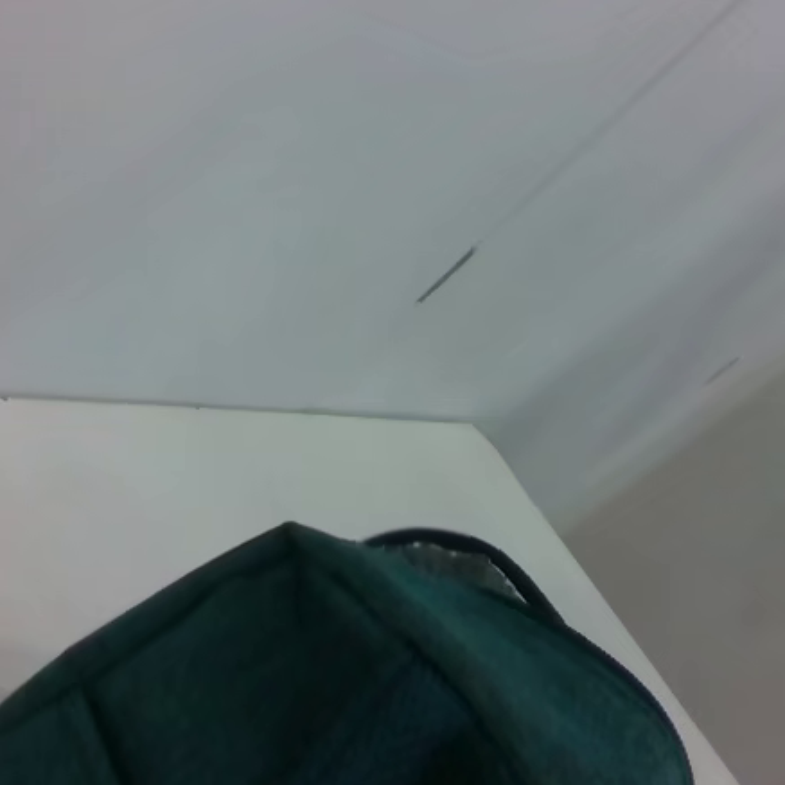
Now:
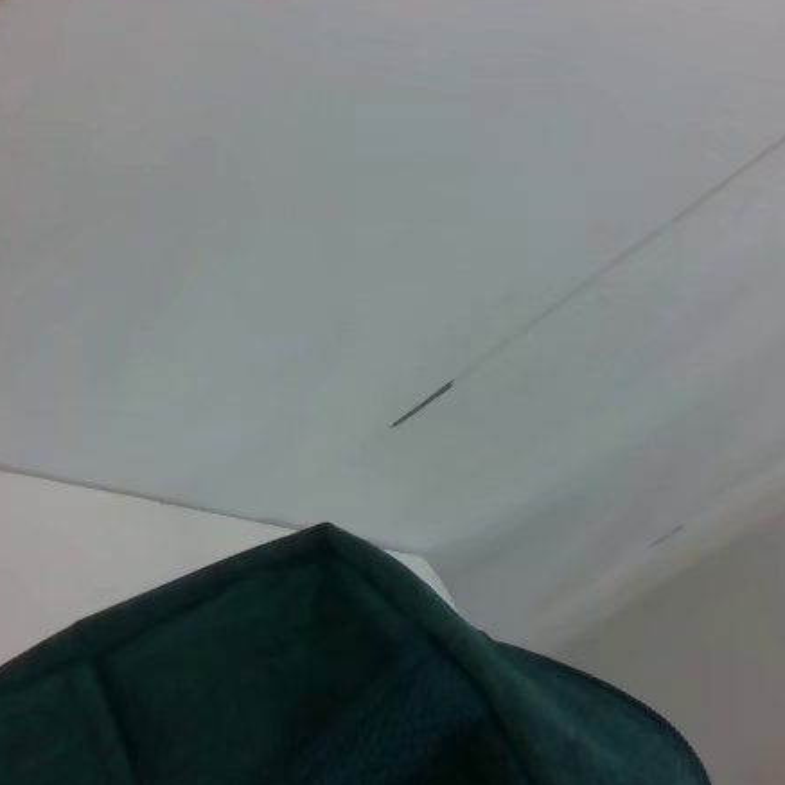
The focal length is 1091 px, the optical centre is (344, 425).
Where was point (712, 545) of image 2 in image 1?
[770, 373]
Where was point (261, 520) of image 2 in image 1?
[300, 410]
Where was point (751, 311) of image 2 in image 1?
[784, 133]
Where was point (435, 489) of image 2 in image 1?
[471, 358]
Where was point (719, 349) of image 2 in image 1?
[753, 177]
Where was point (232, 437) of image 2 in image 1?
[253, 336]
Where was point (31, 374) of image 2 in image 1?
[37, 302]
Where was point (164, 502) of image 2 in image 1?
[196, 406]
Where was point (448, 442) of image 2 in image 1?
[477, 311]
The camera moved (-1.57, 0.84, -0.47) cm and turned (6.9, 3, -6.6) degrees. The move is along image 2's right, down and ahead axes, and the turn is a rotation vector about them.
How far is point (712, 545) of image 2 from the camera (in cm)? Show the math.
Same point in image 1: (770, 373)
Lens distortion: small
Without the rotation = (770, 373) rotated by (-6.9, -3, 6.6) degrees = (703, 549)
Parallax in x = 703 - 712 = -9 px, too small to triangulate
Depth by eye: about 153.7 cm
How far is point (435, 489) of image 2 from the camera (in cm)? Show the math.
Same point in image 1: (471, 358)
Lens distortion: small
Without the rotation = (471, 358) rotated by (-6.9, -3, 6.6) degrees = (413, 501)
Parallax in x = 413 - 435 = -22 px
Pixels from centre = 413 - 344 = 69 px
Depth = (focal length * move right - pixels from centre * move ahead) / parallax = (1091 * (-1.57) - 69 * (-0.47)) / (-22) = (-1712.87 - (-32.43)) / (-22) = -1680.44 / (-22) = 76.4 cm
